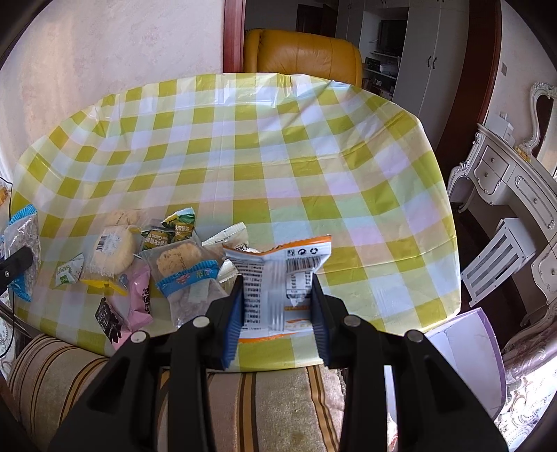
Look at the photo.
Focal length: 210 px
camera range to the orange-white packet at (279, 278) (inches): 4
